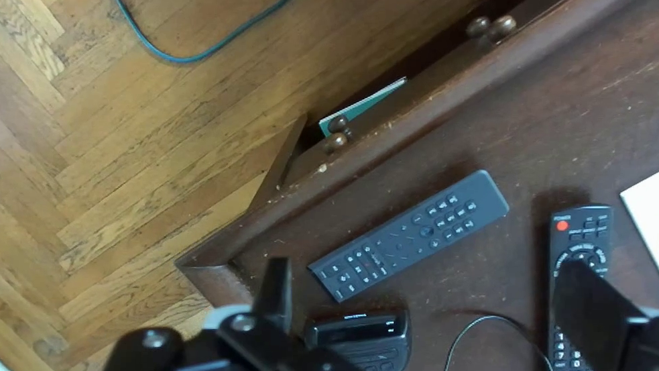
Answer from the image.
Judging from the image, the grey remote control is about 171mm long.
The depth of the round red power button is 399mm.
From the round red power button at pixel (x=562, y=226) to the grey remote control at pixel (x=408, y=237) it is 124mm.
